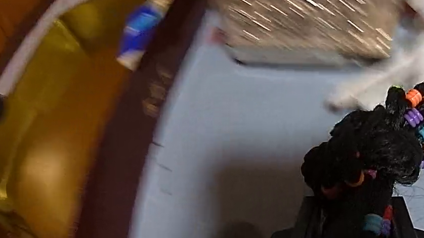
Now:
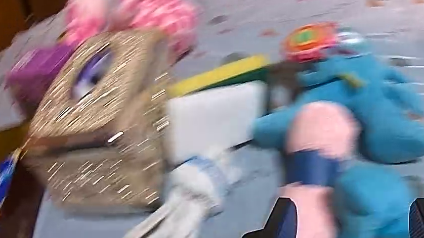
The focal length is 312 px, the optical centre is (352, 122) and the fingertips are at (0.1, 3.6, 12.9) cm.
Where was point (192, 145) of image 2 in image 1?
out of view
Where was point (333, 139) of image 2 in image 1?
out of view
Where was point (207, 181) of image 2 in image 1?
out of view
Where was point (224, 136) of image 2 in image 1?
out of view
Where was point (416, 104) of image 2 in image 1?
out of view
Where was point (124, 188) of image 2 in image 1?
[354, 24]
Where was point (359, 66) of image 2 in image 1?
out of view
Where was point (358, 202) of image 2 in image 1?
out of view
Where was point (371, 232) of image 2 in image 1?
out of view
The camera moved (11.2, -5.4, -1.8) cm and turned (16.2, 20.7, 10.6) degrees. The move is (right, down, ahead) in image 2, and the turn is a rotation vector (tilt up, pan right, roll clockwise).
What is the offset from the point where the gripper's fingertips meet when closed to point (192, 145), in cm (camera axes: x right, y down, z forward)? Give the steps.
Same point in image 1: out of view, so can't triangulate
Depth by eye ≈ 24.0 cm
Right of the camera ≈ -13.6 cm
Down from the camera ≈ 1.9 cm
From the fingertips = (right, down, depth) − fingertips = (-13.6, 1.9, 24.0) − (0.1, 3.6, 12.9) = (-13.7, -1.7, 11.1) cm
If I closed now, would that point be between the fingertips? no
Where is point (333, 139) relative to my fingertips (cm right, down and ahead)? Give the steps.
Same point in image 1: out of view, so can't triangulate
Depth by eye ≈ 25.2 cm
Right of the camera = (x − centre x) × depth ÷ focal length = (333 − 352) × 25.2 ÷ 312 = -1.5 cm
Down from the camera = (y − centre y) × depth ÷ focal length = (139 − 122) × 25.2 ÷ 312 = 1.4 cm
From the fingertips = (right, down, depth) − fingertips = (-1.5, 1.4, 25.2) − (0.1, 3.6, 12.9) = (-1.6, -2.2, 12.3) cm
If I closed now, would that point be between the fingertips? no
